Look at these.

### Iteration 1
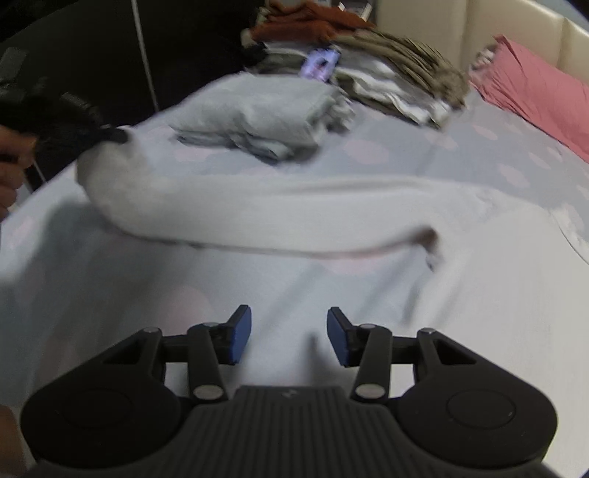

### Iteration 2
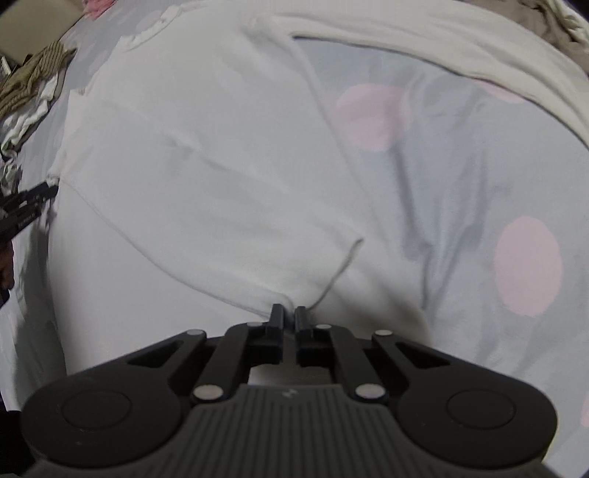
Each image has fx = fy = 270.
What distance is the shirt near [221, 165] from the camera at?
9.5 inches
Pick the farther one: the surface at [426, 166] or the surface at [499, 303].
The surface at [426, 166]
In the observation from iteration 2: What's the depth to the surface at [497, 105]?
7.2 inches
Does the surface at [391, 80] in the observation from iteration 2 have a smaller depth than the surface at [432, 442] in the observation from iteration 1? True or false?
False
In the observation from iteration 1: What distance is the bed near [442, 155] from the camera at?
17.4 inches
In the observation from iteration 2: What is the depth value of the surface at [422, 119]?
7.9 inches
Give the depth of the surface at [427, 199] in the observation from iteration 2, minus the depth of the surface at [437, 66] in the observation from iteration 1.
-8.5 inches
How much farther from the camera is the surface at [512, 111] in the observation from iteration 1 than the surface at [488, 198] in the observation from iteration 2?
19.2 inches
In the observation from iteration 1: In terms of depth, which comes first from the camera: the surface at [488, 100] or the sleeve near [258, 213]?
The sleeve near [258, 213]
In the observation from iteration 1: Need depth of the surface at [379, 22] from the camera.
41.5 inches
